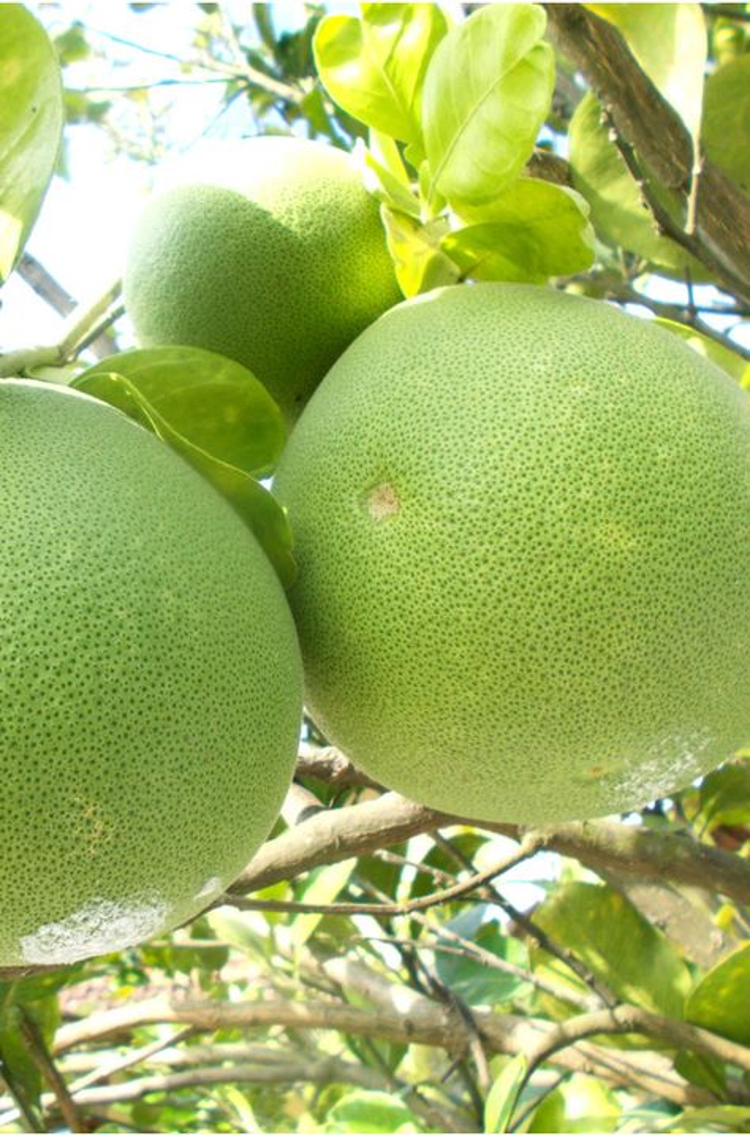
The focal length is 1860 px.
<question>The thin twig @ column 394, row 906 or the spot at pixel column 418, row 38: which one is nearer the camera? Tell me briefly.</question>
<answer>The spot at pixel column 418, row 38, I think.</answer>
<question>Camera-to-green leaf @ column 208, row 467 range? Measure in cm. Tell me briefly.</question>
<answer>Estimated at 72.1 cm.</answer>
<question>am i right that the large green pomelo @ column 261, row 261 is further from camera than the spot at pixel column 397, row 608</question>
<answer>yes</answer>
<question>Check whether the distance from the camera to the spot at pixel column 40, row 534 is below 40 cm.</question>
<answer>no</answer>
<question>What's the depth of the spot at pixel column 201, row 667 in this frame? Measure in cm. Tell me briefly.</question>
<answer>65.7 cm.</answer>
